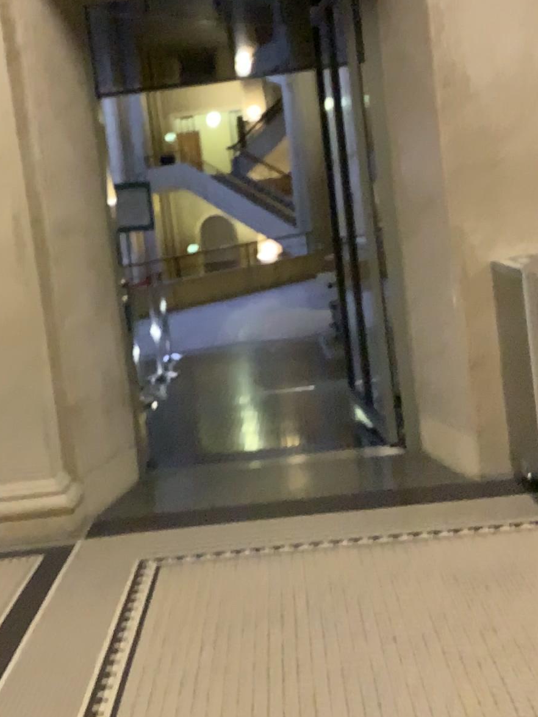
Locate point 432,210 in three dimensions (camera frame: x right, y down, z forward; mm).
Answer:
(770, -700, 4626)

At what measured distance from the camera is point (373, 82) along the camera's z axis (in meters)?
4.93

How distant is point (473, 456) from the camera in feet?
15.7

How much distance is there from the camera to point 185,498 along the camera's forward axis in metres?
4.80

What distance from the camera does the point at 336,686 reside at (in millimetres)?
2925

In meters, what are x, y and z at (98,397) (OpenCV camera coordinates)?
(-0.86, 0.20, 4.93)

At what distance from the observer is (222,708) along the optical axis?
2855 millimetres

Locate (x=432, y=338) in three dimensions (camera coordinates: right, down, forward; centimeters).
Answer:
(81, -10, 491)

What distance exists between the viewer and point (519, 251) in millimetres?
4533

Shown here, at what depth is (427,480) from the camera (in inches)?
187

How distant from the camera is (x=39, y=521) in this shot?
4502 millimetres

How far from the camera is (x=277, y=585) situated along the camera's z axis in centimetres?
370
